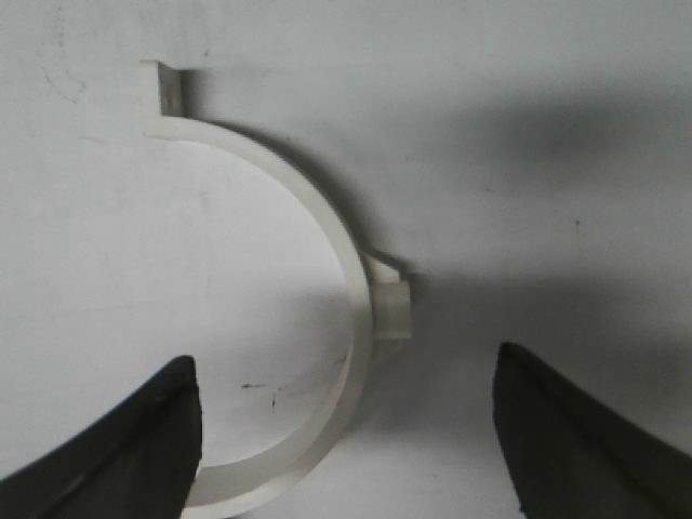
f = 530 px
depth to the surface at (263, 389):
18 centimeters
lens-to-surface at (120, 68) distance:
17 centimeters
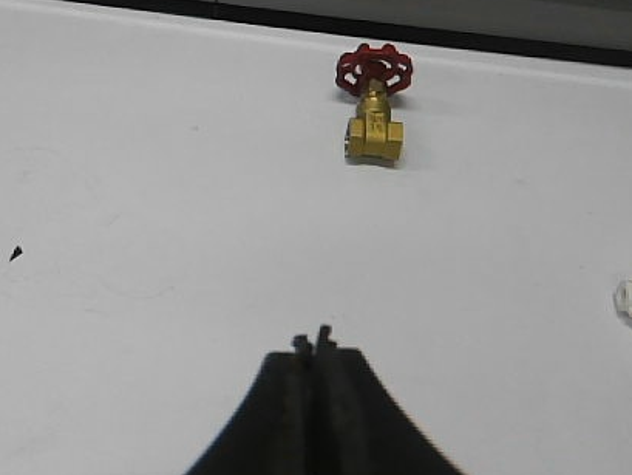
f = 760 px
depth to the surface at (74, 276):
41 centimeters
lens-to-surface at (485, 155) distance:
51 centimeters
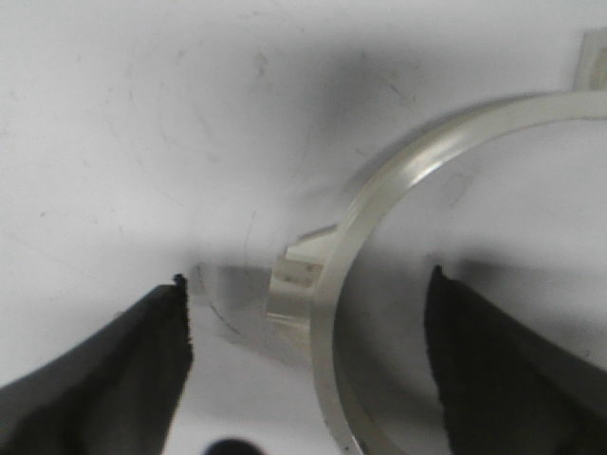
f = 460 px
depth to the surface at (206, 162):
13 centimeters
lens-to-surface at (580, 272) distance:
13 centimeters
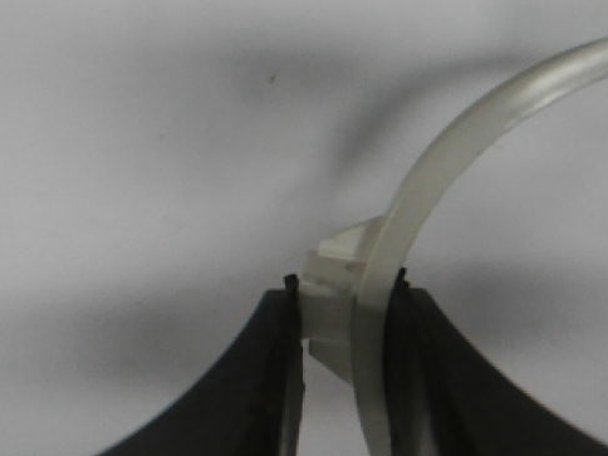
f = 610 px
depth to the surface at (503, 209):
19 centimeters
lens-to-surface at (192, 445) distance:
7 centimeters
